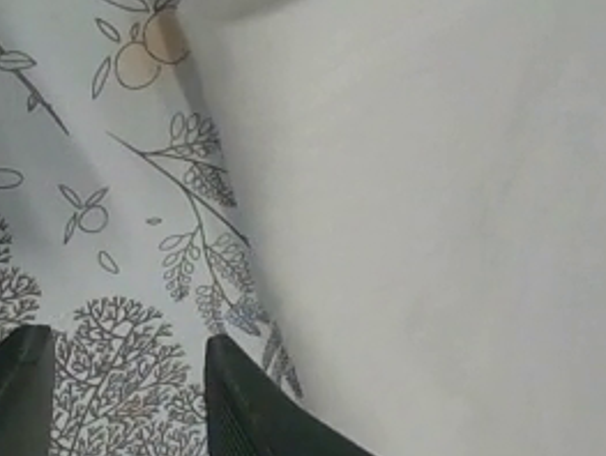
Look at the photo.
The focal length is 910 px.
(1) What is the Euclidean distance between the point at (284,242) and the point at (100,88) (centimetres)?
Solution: Around 5.0 centimetres, point to point.
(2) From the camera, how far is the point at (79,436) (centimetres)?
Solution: It's 19.1 centimetres away.
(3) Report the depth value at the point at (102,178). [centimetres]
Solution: That's 15.8 centimetres.
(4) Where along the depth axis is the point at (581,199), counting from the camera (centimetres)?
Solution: Depth: 22.1 centimetres.
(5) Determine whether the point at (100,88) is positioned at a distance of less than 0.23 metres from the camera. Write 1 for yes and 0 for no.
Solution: 1
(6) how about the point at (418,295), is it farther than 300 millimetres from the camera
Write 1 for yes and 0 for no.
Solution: 0
